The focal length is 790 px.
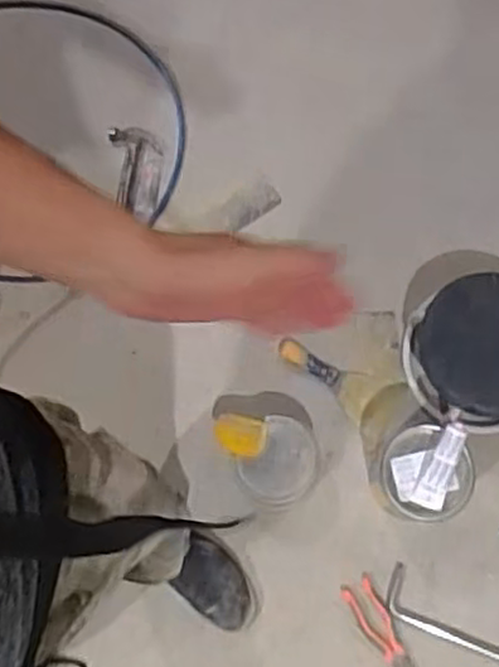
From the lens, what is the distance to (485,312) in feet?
4.202

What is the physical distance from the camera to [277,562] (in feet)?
4.494

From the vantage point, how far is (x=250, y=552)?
1.377m

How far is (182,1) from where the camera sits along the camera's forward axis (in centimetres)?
155.5

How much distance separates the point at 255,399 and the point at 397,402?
0.843 ft

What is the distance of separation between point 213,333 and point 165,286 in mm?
974

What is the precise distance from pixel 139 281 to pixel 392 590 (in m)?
1.035

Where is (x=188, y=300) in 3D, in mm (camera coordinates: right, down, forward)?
(-35, -21, 475)

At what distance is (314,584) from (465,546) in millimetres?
264

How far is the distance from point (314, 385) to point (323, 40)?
0.758 metres

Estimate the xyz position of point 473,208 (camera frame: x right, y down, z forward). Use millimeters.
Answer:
(433, -243, 1473)

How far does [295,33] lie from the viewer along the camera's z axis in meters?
1.642

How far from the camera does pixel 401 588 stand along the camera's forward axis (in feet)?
4.374

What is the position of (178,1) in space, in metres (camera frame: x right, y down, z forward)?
(-0.141, -0.670, 1.556)

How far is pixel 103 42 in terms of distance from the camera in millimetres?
1535

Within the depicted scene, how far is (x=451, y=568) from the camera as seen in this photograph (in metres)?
1.336

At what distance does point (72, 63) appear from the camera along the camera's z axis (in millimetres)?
1528
